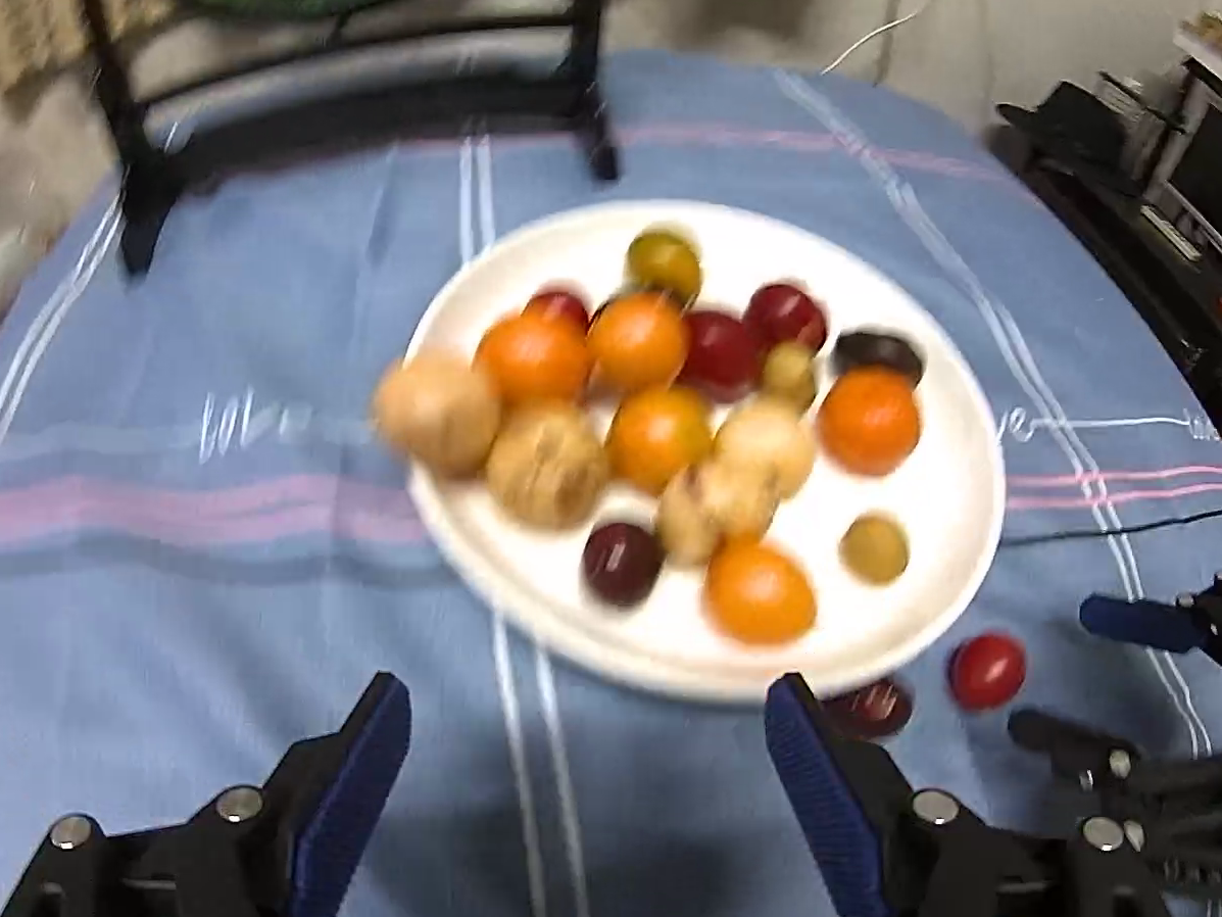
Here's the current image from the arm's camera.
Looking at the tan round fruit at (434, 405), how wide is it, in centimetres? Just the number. 4.3
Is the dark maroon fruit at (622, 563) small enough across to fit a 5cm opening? yes
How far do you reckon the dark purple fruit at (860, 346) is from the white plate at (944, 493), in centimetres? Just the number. 7.5
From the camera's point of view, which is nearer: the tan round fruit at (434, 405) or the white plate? tan round fruit
